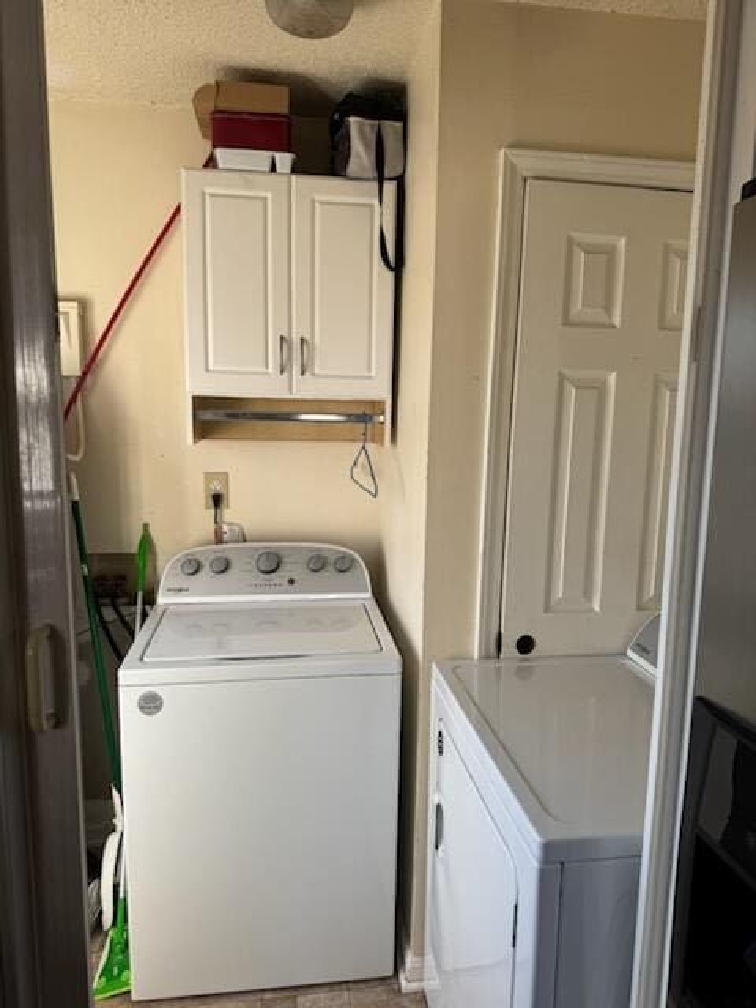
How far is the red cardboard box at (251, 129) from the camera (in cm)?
195.2
